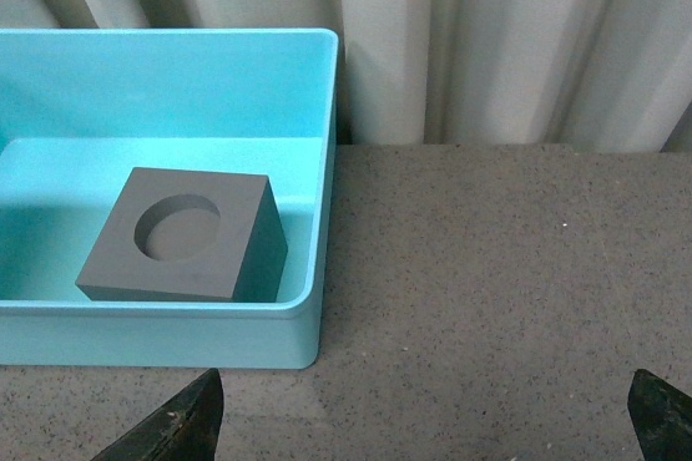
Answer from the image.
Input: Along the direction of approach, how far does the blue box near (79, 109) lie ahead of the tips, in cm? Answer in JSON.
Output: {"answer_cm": 36.0}
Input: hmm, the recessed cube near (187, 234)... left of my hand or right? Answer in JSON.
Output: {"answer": "left"}
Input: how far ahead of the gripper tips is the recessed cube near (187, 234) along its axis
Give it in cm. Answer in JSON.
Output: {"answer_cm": 19.5}
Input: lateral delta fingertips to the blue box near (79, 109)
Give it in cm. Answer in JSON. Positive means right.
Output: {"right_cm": -26.4}
